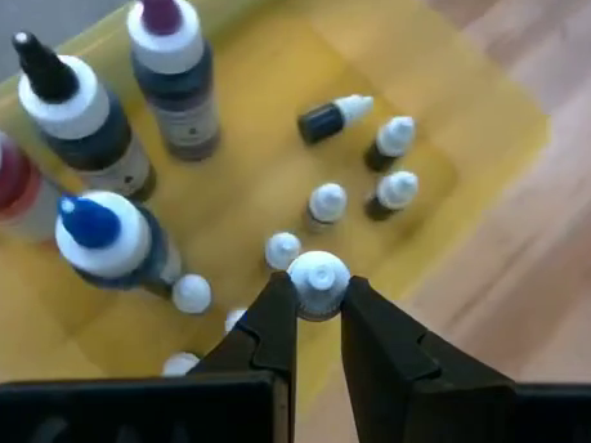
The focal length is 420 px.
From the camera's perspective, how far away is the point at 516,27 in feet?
0.990

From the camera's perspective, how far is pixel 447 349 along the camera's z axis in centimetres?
6.7

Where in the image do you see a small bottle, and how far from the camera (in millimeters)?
(318, 281), 102 millimeters

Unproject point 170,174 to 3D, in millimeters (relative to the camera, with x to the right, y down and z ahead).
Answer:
(-73, -27, 243)

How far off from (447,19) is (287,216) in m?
0.185

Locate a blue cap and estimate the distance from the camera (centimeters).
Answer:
[107, 236], 13.0 centimeters

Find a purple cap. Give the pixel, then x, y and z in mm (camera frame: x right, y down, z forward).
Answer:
[160, 12], at (-48, -75, 148)

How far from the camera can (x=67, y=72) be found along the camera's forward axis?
14.2 cm

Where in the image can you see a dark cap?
(49, 75)

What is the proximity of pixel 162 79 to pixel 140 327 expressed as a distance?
12.7 centimetres

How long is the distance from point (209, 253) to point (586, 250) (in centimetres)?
23.3

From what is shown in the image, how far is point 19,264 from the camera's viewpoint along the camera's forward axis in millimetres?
219

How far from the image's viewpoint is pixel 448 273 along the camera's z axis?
247mm

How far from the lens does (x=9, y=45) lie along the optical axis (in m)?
0.253

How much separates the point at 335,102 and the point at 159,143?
10.8cm

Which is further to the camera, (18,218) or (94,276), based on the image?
(18,218)

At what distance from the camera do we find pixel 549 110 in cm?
28.6

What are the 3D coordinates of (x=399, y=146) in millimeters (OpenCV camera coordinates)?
(56, -40, 225)

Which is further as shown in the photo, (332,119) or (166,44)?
(332,119)

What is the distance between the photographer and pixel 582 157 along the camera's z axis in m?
0.279

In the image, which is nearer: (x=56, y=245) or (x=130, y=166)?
(x=130, y=166)
